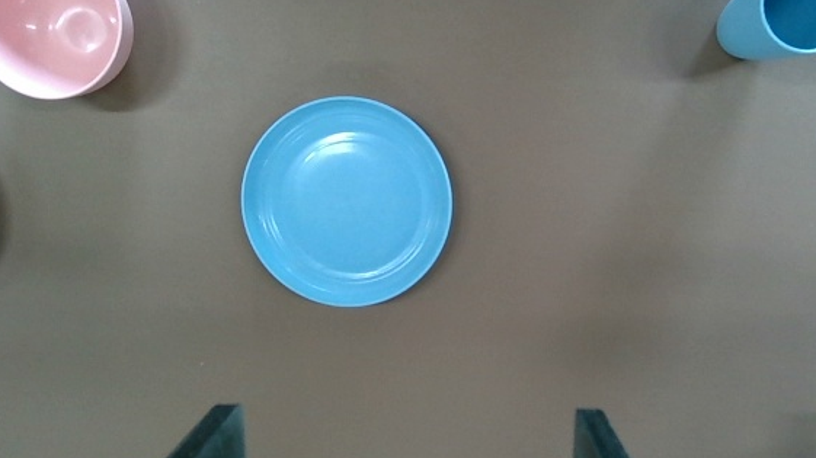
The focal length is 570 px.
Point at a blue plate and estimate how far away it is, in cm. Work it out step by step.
Location: (346, 186)
Edges: (271, 126), (421, 276)
Size in the image = √((421 − 271)² + (276 − 126)²) = 212 px
Real size ≈ 20.1 cm
Distance from the camera = focal length × real size / size in the image = 570 × 20.1 / 212 = 54.0 cm
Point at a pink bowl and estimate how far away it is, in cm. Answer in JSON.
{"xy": [58, 29], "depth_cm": 52.7}
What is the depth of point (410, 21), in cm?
53.1
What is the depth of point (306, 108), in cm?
52.7
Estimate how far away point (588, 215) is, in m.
0.55
